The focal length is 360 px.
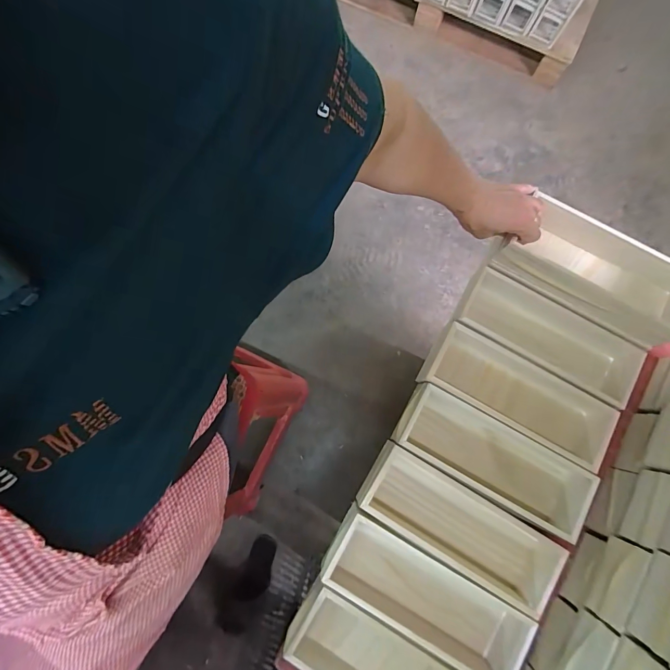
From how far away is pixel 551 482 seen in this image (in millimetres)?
561

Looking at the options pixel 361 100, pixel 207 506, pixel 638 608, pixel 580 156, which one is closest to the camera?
pixel 361 100

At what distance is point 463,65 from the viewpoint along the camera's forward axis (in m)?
1.257

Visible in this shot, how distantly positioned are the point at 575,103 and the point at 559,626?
5.016ft

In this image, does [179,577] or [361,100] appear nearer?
[361,100]

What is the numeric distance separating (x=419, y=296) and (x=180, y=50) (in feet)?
3.469

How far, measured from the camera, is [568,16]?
107.4 cm

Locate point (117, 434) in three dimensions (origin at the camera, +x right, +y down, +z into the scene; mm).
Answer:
(-98, 45, 162)

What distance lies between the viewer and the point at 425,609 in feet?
1.758

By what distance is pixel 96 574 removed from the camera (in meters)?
0.311

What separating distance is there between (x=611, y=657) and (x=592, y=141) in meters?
1.443

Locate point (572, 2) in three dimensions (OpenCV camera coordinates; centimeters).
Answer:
(69.1, -96.6, 104.0)

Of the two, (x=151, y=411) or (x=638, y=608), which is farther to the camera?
(x=638, y=608)

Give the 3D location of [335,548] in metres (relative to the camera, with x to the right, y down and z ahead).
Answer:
(0.000, 0.302, 0.507)

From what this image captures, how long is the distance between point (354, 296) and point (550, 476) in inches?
26.58

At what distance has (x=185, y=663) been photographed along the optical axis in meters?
0.896

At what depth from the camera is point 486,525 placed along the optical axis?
55.8 centimetres

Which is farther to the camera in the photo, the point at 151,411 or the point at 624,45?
the point at 624,45

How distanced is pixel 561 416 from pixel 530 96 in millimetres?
1193

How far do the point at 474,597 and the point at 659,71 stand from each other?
1785mm

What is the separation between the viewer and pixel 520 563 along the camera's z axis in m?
0.543

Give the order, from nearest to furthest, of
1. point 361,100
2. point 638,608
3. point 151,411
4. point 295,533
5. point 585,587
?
1. point 151,411
2. point 361,100
3. point 638,608
4. point 585,587
5. point 295,533

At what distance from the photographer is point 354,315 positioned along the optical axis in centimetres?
108.0
